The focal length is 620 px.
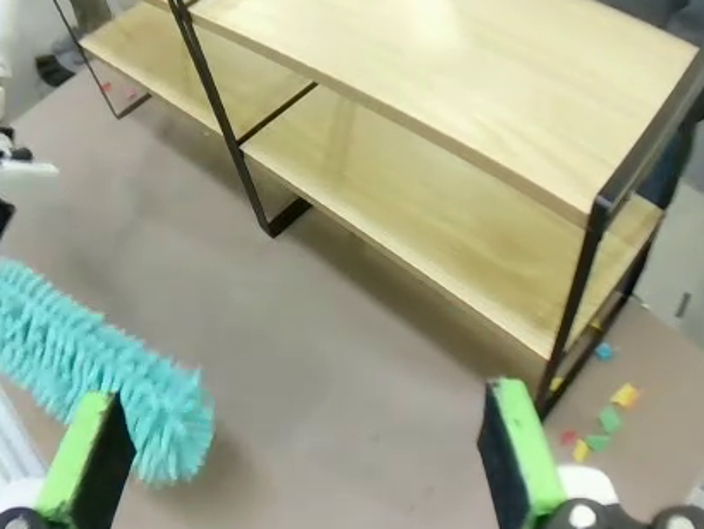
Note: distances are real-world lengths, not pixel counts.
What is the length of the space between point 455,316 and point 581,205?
35.8cm

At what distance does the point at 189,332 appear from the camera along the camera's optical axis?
2.377 ft

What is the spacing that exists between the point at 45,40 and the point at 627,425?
292.2 cm

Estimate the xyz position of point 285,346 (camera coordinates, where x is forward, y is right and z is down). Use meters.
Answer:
(0.698, -0.074, 0.093)

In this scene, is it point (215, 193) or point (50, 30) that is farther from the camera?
point (50, 30)

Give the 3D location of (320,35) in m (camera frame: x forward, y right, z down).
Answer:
(0.463, -0.022, -0.179)

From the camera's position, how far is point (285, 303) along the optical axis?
2.393ft

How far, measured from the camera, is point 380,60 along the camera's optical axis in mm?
434

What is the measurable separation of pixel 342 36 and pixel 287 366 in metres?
0.372

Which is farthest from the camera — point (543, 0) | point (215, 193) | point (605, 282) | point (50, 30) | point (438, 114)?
point (50, 30)

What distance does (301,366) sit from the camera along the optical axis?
680mm

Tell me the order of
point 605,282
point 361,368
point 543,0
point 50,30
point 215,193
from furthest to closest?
point 50,30 → point 215,193 → point 361,368 → point 605,282 → point 543,0

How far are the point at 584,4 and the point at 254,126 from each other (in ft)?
1.243

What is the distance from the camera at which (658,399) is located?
1.952ft

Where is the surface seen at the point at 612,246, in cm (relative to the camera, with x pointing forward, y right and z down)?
(53.5, 23.9, -1.5)

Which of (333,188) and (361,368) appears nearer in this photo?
(333,188)

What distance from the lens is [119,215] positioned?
85.1cm

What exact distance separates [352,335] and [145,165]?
443 mm

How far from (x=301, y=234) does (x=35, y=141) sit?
1.845ft

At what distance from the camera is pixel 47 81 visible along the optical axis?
2388 mm

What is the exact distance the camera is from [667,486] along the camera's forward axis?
54.1cm

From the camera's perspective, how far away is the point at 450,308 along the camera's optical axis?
69.5 cm
